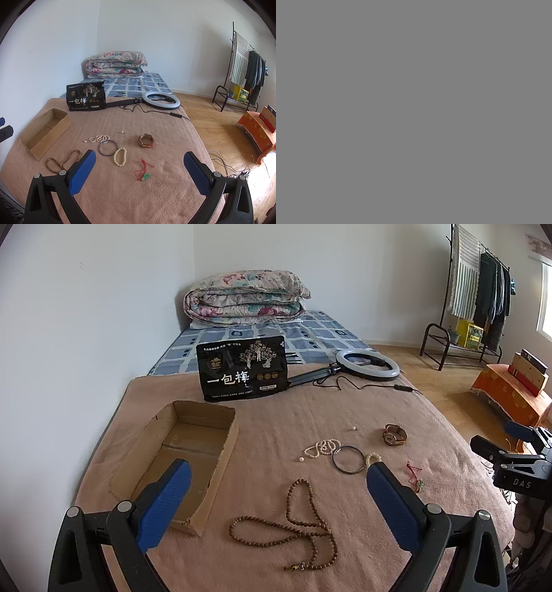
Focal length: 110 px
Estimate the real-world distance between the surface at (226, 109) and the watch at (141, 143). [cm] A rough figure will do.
196

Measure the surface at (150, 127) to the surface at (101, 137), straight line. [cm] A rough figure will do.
21

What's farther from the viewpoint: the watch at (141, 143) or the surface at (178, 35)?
surface at (178, 35)

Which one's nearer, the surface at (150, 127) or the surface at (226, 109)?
surface at (150, 127)

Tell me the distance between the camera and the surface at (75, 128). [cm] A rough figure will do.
43

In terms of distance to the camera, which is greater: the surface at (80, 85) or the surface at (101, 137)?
surface at (80, 85)

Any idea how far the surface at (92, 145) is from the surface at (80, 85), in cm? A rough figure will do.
36

